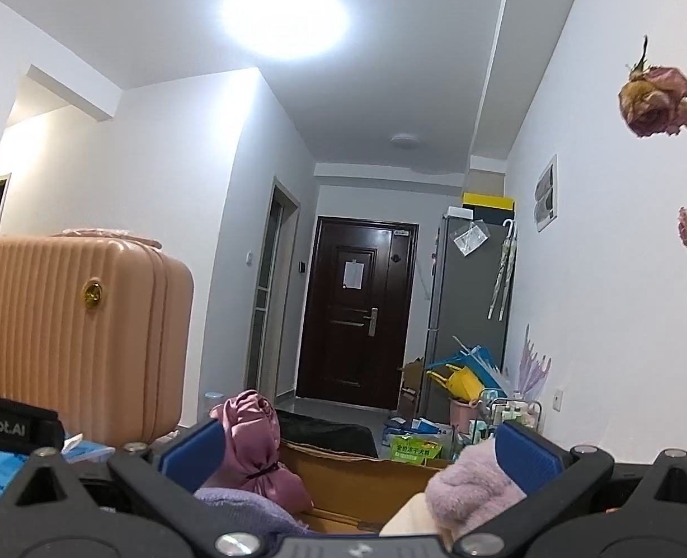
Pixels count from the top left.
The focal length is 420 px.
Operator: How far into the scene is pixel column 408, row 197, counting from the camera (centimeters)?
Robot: It's roughly 462.5 cm from the lens.
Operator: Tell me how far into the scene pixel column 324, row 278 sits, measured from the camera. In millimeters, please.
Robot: I'd estimate 4736 mm.
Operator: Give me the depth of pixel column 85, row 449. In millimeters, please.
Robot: Roughly 260 mm from the viewpoint.
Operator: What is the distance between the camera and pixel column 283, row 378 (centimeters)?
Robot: 420.3 cm, roughly.
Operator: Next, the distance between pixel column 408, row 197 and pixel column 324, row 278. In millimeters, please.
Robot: It's about 1317 mm.
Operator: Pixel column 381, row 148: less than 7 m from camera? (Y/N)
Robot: Y
